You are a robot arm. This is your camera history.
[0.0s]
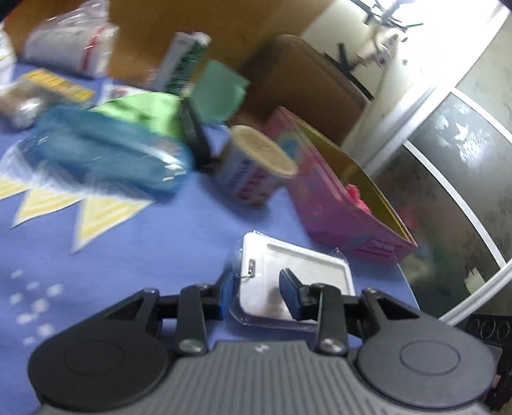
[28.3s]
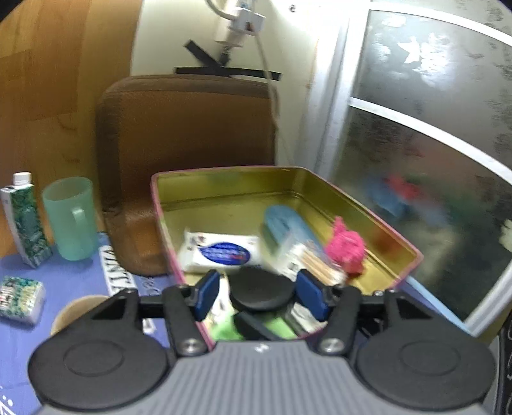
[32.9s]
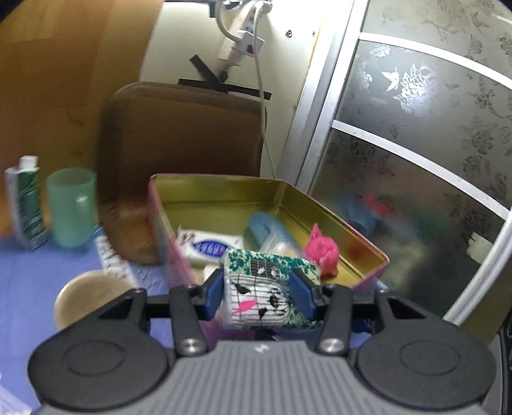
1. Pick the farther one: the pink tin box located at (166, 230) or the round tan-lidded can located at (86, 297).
the pink tin box
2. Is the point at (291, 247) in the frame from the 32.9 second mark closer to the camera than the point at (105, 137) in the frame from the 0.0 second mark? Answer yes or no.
no
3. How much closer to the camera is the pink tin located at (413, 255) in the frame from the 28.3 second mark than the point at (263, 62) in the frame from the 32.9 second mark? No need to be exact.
0.17 m
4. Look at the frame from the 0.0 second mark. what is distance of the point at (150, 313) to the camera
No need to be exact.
0.07 m
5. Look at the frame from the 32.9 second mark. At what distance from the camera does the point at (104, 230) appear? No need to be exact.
0.32 m
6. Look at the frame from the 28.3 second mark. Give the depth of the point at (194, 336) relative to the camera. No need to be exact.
0.06 m
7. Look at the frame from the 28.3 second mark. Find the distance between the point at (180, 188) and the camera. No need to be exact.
0.38 m
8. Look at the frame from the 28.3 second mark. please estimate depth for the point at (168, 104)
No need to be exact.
0.32 m
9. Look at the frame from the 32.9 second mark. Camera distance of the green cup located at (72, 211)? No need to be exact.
0.24 m
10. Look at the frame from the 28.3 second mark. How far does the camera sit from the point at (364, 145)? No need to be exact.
0.49 m
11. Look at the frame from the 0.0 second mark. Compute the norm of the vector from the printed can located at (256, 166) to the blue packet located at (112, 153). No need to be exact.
0.13 m
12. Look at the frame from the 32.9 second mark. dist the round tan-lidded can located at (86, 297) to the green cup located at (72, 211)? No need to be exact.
0.16 m
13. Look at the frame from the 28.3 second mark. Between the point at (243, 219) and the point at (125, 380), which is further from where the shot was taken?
the point at (243, 219)
